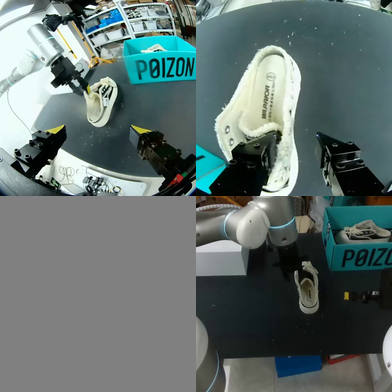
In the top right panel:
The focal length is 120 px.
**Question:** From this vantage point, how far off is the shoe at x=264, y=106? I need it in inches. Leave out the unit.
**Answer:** 6.6

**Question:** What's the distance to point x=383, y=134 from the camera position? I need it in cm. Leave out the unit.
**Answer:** 16.4

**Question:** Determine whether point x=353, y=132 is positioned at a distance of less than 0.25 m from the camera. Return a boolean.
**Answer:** True

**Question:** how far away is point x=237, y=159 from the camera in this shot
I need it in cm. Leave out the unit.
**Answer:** 7.1

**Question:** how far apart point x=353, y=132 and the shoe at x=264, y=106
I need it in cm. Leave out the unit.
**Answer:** 14.7

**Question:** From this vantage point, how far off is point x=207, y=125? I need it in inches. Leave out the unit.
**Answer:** 9.2

